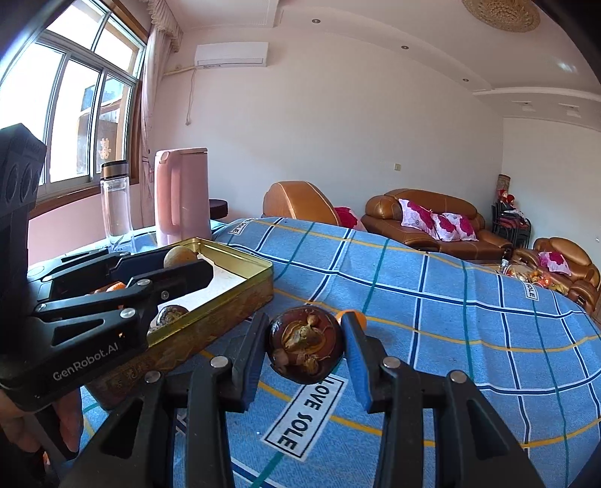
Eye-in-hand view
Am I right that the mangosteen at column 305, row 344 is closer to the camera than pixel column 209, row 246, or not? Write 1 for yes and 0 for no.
1

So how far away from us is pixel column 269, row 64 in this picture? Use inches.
73.3 inches from the camera.

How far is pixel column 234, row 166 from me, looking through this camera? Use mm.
It's 2296 millimetres away.

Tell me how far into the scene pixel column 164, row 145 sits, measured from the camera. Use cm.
About 200.4 centimetres.

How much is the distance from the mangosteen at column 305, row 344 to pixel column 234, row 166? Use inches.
Roughly 100.3 inches in a straight line.

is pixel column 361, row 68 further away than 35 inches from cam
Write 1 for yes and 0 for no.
1

